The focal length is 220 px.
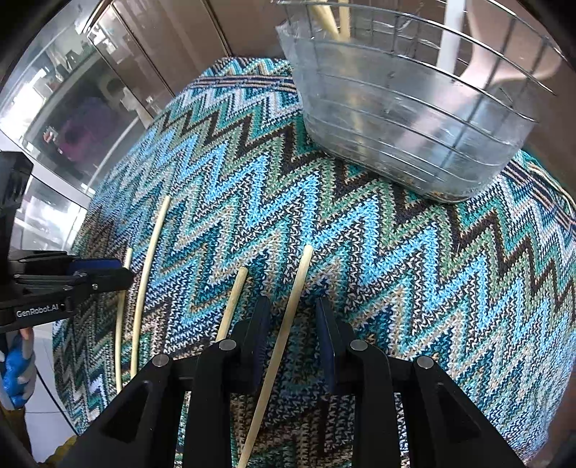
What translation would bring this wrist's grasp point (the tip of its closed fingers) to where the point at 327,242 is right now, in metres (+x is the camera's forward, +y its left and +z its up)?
(0.002, -0.020, 0.039)

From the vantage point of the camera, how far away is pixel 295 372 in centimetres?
11.3

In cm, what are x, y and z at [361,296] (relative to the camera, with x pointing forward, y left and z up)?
(11.9, -3.9, -2.8)

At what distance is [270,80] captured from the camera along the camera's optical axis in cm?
19.4

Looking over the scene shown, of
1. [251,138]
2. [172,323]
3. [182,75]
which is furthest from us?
[182,75]

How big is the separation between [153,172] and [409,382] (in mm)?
250

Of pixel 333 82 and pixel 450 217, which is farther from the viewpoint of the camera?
pixel 450 217

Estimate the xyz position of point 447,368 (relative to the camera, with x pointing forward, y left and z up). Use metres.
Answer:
(0.094, -0.093, -0.074)

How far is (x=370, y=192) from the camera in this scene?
0.136 meters

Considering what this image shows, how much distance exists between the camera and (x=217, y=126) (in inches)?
7.20

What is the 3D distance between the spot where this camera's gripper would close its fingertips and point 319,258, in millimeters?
32

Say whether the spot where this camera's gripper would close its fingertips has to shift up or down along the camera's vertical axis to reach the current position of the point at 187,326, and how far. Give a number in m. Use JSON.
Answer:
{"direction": "down", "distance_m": 0.019}

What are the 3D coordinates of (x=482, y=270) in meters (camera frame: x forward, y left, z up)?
(0.106, -0.125, -0.016)

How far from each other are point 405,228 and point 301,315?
82mm

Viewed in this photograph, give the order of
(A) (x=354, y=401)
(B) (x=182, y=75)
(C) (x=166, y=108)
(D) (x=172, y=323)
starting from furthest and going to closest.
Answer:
(B) (x=182, y=75) → (C) (x=166, y=108) → (D) (x=172, y=323) → (A) (x=354, y=401)

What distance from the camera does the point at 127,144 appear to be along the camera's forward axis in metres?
0.719

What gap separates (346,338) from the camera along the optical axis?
0.278 feet

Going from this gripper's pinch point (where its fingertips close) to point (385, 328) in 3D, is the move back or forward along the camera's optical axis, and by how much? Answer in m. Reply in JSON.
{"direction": "back", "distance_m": 0.018}

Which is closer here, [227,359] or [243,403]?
[227,359]

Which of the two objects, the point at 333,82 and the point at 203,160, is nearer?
the point at 333,82

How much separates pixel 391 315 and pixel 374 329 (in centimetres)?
1.2

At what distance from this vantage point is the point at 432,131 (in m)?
0.080

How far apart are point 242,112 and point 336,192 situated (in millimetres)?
129

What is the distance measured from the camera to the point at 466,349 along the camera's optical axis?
94 millimetres

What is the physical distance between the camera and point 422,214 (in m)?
0.126

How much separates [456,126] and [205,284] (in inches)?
6.63

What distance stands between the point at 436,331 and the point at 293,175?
0.138 meters
